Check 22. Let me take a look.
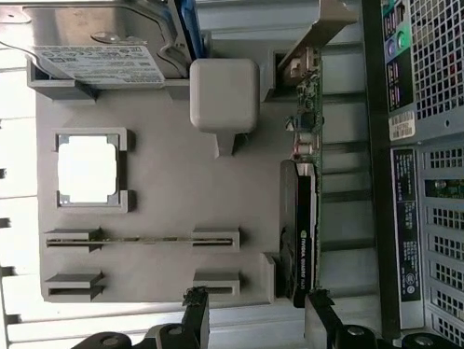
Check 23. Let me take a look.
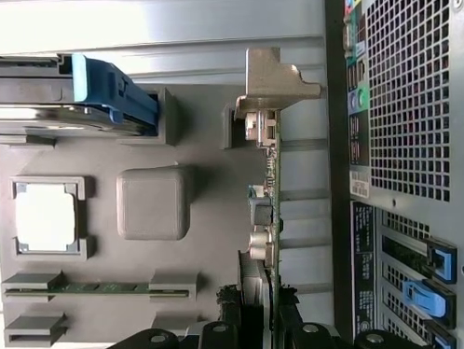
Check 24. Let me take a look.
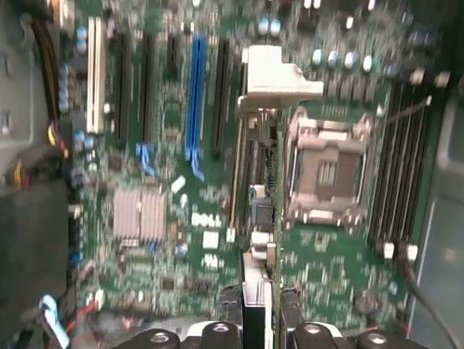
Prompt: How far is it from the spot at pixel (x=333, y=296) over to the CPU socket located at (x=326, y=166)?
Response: Estimated: 4.7 inches.

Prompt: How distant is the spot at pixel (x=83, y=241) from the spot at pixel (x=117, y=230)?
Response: Best guess: 1.6 inches.

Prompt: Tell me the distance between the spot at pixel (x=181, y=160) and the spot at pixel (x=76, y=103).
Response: The distance is about 3.9 inches.

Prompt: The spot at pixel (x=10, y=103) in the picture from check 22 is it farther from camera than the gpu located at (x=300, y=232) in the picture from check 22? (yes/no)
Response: Yes.

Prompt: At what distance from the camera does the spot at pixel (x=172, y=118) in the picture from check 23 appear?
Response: Close to 10.6 inches.

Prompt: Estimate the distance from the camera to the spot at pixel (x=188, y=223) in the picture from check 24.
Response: About 12.7 inches from the camera.

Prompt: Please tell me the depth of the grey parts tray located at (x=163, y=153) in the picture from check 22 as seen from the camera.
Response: The depth is 11.5 inches.

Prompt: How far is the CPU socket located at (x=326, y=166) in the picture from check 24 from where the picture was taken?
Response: I'd say 12.3 inches.

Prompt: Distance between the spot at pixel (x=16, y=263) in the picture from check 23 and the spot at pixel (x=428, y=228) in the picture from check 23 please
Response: About 11.6 inches apart.

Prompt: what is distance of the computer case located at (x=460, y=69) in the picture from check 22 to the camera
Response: 7.8 inches or so.

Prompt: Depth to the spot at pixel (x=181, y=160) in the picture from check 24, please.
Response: It's about 12.5 inches away.

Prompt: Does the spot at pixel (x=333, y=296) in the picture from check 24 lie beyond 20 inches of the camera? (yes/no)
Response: No.

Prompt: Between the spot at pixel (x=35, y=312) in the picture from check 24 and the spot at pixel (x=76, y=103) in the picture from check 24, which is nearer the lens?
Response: The nearer one is the spot at pixel (x=35, y=312) in the picture from check 24.

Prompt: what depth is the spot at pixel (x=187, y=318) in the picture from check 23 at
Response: Somewhere near 11.5 inches.

